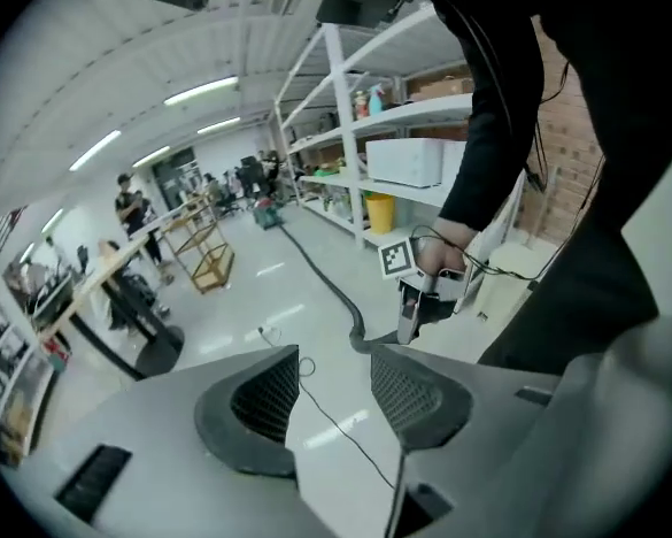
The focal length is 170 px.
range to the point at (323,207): 92 inches
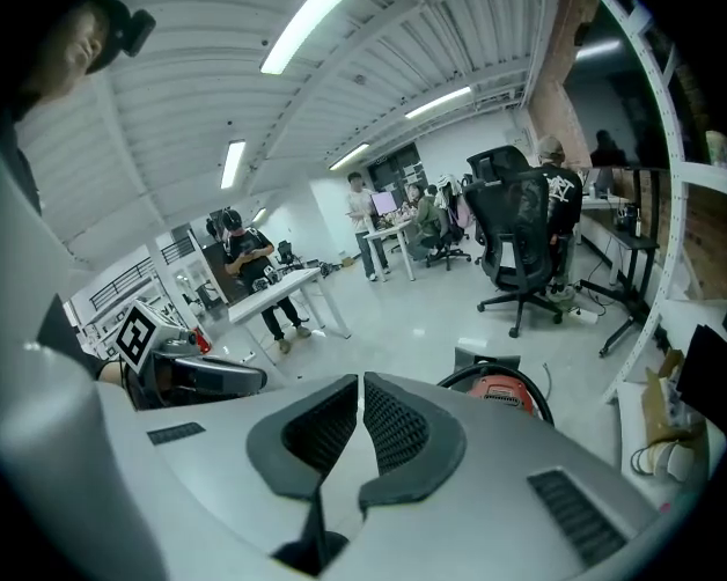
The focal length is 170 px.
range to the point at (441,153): 148 inches
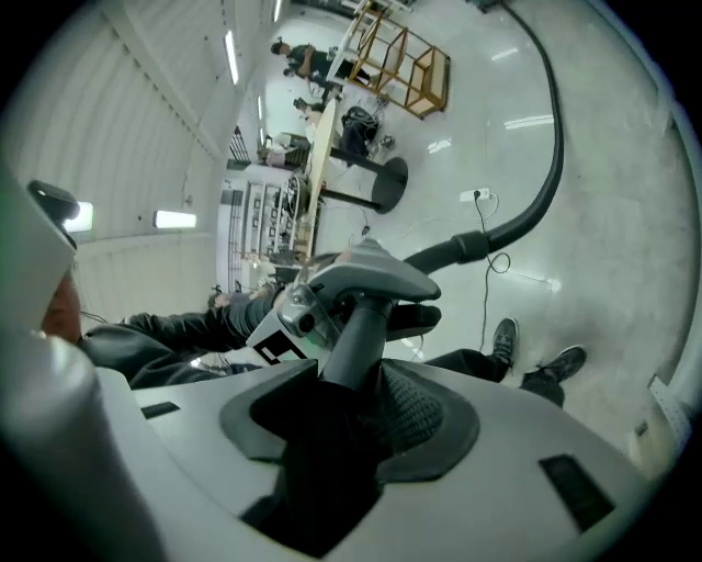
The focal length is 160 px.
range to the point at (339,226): 108 inches
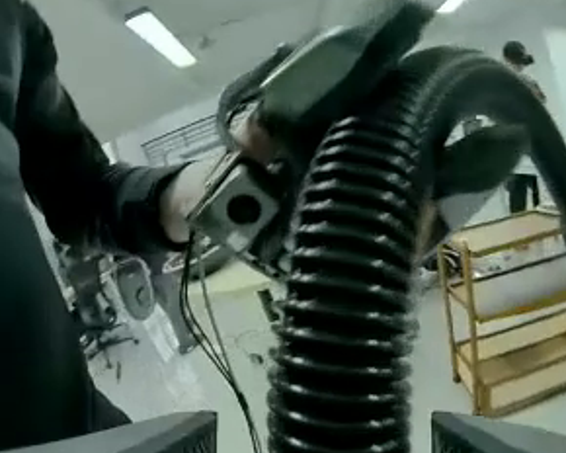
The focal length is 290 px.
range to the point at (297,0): 114 inches
